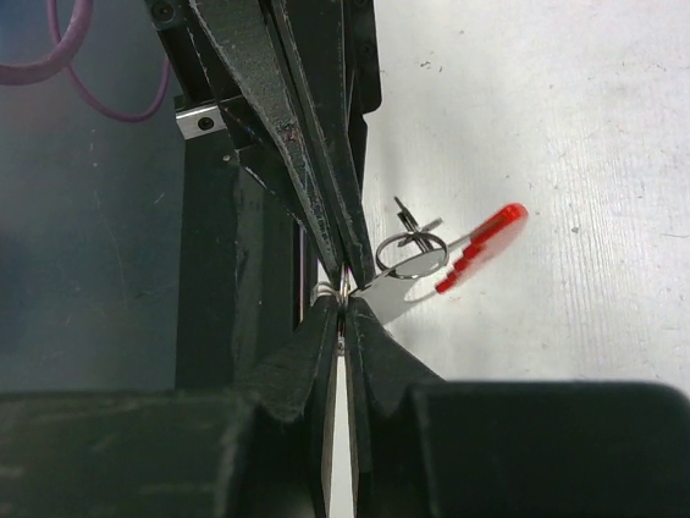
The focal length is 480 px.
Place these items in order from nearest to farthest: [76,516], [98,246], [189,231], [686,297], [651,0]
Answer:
1. [76,516]
2. [686,297]
3. [651,0]
4. [189,231]
5. [98,246]

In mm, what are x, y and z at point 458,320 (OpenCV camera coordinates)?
(94, 51, 397)

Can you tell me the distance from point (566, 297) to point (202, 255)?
346 millimetres

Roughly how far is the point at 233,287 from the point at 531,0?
1.248 ft

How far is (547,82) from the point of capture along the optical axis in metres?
0.396

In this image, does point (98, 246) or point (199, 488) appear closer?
point (199, 488)

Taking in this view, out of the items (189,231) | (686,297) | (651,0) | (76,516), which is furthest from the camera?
(189,231)

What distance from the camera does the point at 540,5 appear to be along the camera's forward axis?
406mm

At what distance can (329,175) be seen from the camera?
0.423 feet

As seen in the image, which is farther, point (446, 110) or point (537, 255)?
point (446, 110)

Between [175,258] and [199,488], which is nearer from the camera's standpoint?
[199,488]

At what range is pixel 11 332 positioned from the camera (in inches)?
23.19

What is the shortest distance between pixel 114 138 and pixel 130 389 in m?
0.291

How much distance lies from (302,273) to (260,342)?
78mm

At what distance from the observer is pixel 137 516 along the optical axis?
0.095ft

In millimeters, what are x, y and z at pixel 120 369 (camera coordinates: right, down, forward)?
(-242, 119, 520)

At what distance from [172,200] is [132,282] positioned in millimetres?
101

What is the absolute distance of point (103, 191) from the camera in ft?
1.851

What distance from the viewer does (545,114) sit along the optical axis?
393 millimetres

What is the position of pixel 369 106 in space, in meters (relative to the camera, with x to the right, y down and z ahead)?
(0.010, -0.060, 0.188)

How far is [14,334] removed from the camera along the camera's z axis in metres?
0.587

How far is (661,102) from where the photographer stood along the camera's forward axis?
0.362 m

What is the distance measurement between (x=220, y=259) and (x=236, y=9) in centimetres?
38.6
